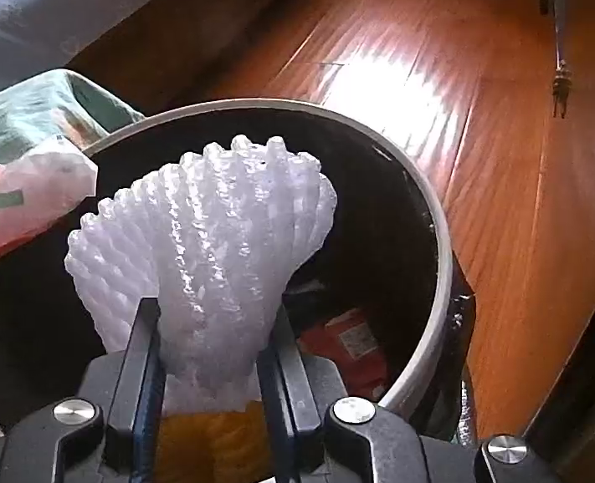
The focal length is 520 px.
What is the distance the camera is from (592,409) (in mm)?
185

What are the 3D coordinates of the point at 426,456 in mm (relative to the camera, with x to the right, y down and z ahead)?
(21, 34, 74)

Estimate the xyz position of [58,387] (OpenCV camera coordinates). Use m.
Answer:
(-0.113, 0.074, 0.226)

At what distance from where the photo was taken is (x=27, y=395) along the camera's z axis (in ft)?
0.65

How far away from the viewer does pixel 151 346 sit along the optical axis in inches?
3.98

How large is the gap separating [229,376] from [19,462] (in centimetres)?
6.0

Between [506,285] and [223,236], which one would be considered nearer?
[223,236]

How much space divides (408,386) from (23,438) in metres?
0.11

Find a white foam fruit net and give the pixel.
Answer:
(212, 219)

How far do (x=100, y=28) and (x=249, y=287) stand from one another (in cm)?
94.7

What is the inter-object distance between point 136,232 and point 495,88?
1.13 metres

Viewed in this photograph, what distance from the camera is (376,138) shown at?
0.22 metres

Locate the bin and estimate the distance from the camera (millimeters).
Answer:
(447, 269), 169 millimeters

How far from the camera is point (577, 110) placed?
346 millimetres

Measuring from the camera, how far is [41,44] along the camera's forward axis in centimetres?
77.4

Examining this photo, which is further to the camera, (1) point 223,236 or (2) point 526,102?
(2) point 526,102

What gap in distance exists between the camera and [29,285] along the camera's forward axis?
0.744 ft

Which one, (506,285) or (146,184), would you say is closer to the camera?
(146,184)

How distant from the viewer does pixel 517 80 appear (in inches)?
42.93
